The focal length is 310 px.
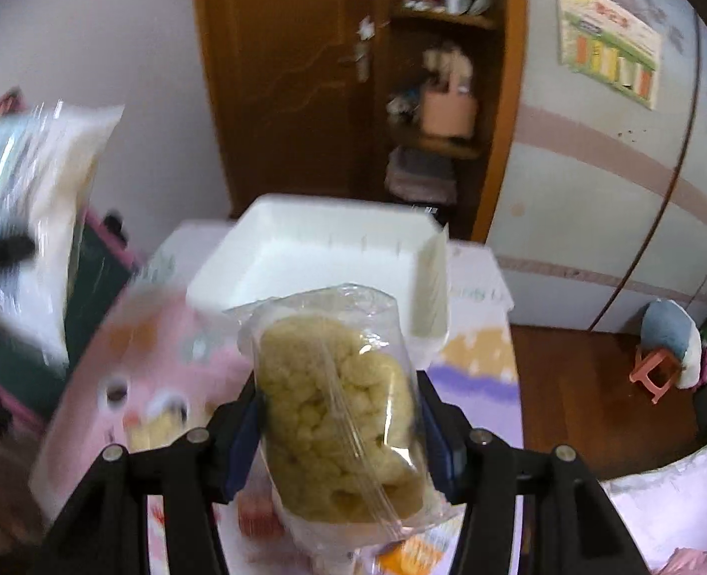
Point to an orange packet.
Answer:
(412, 557)

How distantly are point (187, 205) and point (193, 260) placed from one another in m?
0.975

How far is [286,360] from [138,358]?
1.336 feet

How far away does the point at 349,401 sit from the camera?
0.297ft

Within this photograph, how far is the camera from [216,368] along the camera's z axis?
1.192 ft

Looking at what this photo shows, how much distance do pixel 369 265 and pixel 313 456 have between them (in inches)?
16.77

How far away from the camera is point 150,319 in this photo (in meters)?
0.418

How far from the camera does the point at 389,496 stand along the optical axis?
0.266ft

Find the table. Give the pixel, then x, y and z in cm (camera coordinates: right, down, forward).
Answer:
(477, 378), at (15.9, 11.4, 35.4)

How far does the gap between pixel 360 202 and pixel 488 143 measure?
3.149ft

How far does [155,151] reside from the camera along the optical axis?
981mm

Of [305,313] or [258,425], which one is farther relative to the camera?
[305,313]

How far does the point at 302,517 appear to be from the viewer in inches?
3.31

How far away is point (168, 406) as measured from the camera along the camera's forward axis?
1.047ft

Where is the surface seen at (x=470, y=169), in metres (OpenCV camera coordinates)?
(0.397, -0.398, 0.922)

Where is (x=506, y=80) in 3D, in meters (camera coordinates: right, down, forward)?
(0.391, -0.524, 0.567)

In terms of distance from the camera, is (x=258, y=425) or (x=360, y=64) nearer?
(x=258, y=425)

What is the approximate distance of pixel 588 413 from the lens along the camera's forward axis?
0.917 metres

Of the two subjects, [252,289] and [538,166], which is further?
[538,166]
